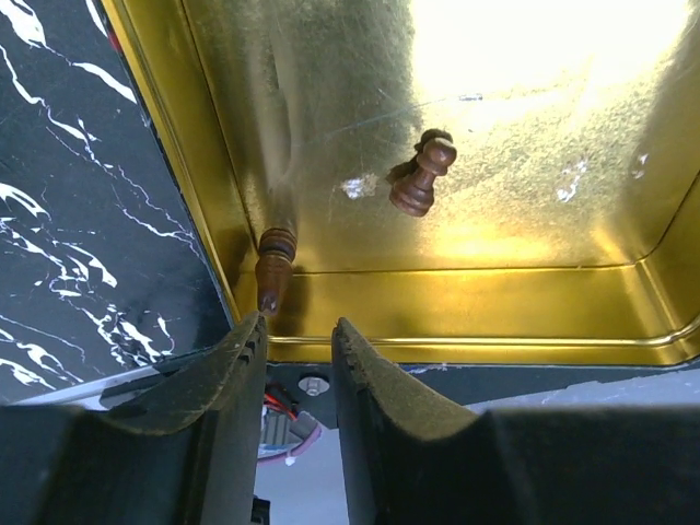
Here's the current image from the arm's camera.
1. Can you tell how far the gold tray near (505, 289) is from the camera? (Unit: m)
0.213 metres
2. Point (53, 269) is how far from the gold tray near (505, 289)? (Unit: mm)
227 millimetres
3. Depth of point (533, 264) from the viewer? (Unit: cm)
21.6 centimetres
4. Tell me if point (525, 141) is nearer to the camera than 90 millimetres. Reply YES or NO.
NO
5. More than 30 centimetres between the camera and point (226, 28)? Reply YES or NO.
NO
